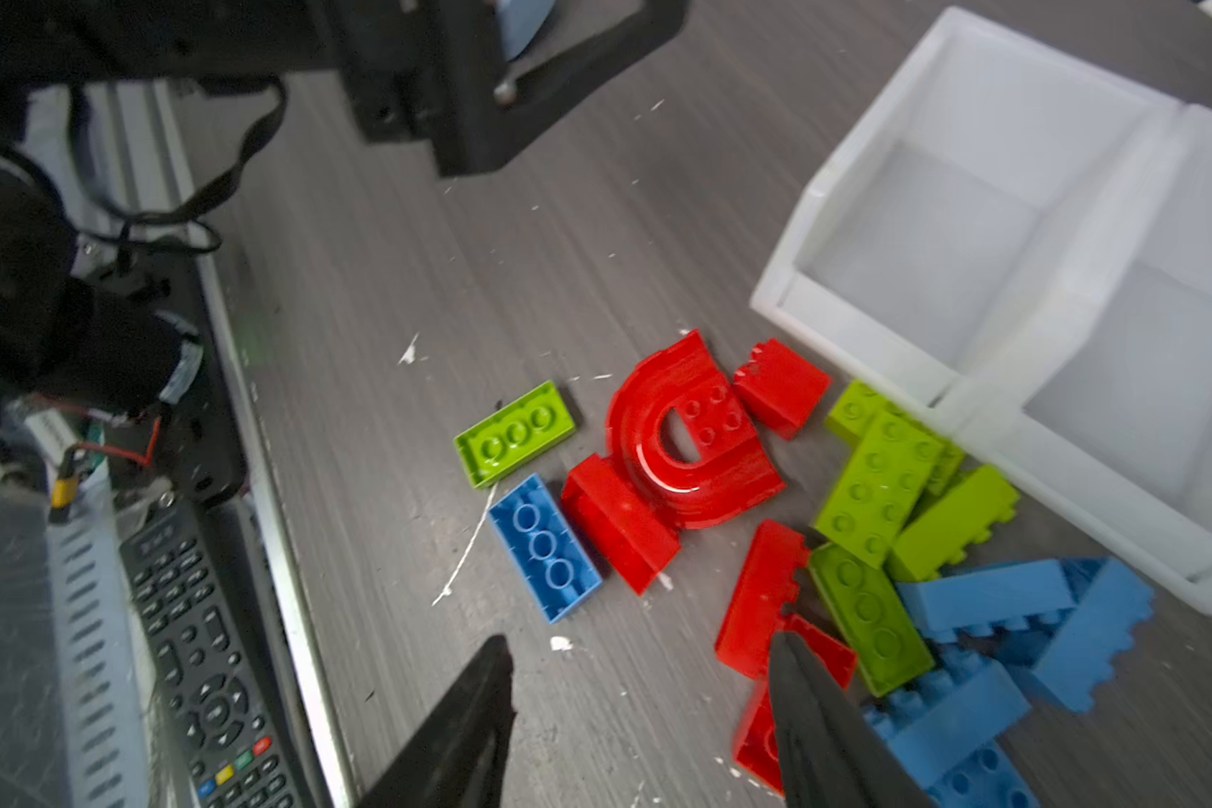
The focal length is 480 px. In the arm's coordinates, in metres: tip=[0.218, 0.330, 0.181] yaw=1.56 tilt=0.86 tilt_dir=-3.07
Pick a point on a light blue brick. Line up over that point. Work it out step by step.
Light blue brick: pixel (1057, 659)
Spot straight below the gripper: (675, 616)
Gap right in the picture: about 0.163 m
Gap up in the picture: about -0.016 m
Picture right, in the arm's axes = (cos(yaw), sin(yaw)) = (cos(1.56), sin(1.56)) = (0.011, 1.000)
Picture up, in the arm's axes = (-sin(yaw), cos(yaw)) = (-1.000, 0.011)
Move = gap right * picture right + gap up * picture up = 0.163 * (0.011, 1.000) + (-0.016) * (-1.000, 0.011) = (0.018, 0.163) m
New position = tip + move = (0.218, 0.330) + (0.018, 0.163) = (0.236, 0.493) m
Distance to move = sqrt(0.018^2 + 0.163^2) = 0.164 m
Already lined up (within 0.02 m)? 0.164 >= 0.02, so no
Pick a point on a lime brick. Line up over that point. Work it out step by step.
Lime brick: pixel (856, 587)
Spot straight below the gripper: (675, 616)
Gap right in the picture: about 0.090 m
Gap up in the picture: about 0.012 m
Picture right, in the arm's axes = (cos(yaw), sin(yaw)) = (cos(1.56), sin(1.56)) = (0.011, 1.000)
Picture up, in the arm's axes = (-sin(yaw), cos(yaw)) = (-1.000, 0.011)
Move = gap right * picture right + gap up * picture up = 0.090 * (0.011, 1.000) + 0.012 * (-1.000, 0.011) = (-0.011, 0.090) m
New position = tip + move = (0.218, 0.330) + (-0.011, 0.090) = (0.207, 0.420) m
Distance to move = sqrt((-0.011)^2 + 0.090^2) = 0.091 m
Already lined up (within 0.02 m)? 0.091 >= 0.02, so no
